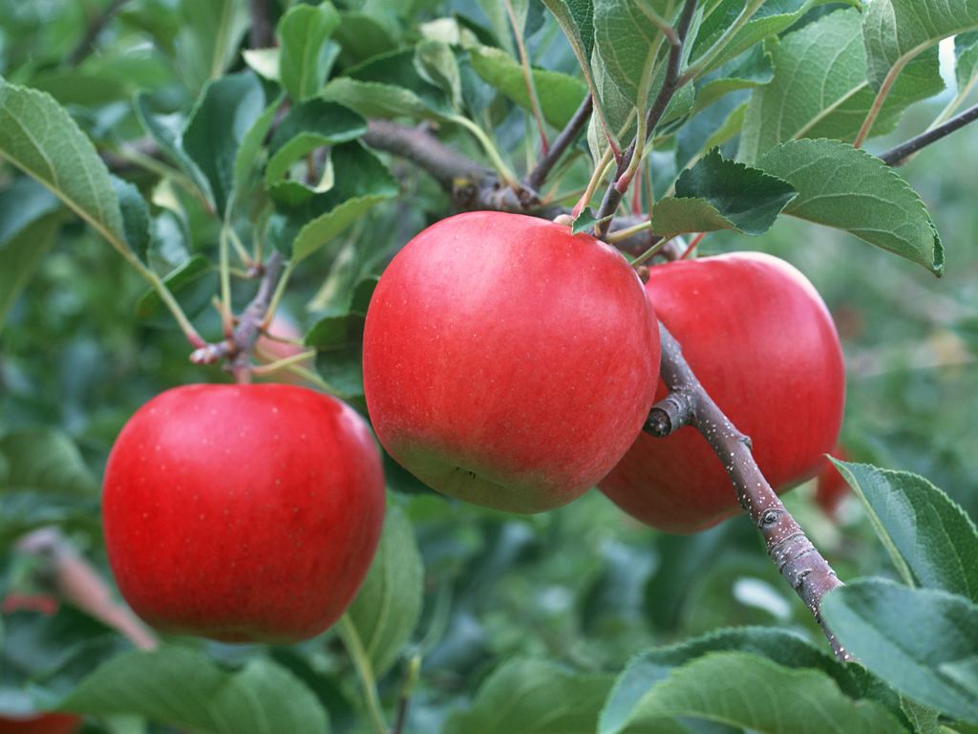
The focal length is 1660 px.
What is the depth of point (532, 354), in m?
0.426
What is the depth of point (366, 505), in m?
0.527
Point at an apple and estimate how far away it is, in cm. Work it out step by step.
Position in the image: (510, 358)
Edge pixels: (413, 241), (604, 473)
Apparent size = √((604 − 413)² + (473 − 241)²) = 301 px
Real size ≈ 7.9 cm
Depth = focal length × real size / apparent size = 1660 × 7.9 / 301 = 43.6 cm
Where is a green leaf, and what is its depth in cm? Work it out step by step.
Position in the image: (826, 88)
Edge pixels: (748, 112), (936, 53)
Apparent size = √((936 − 748)² + (112 − 53)²) = 197 px
Real size ≈ 6.2 cm
Depth = focal length × real size / apparent size = 1660 × 6.2 / 197 = 52.2 cm
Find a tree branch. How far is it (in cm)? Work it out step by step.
Position in the image: (745, 482)
Edge pixels: (660, 323), (851, 658)
Apparent size = √((851 − 660)² + (658 − 323)²) = 386 px
Real size ≈ 10.2 cm
Depth = focal length × real size / apparent size = 1660 × 10.2 / 386 = 43.9 cm
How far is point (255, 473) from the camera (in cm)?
49.9
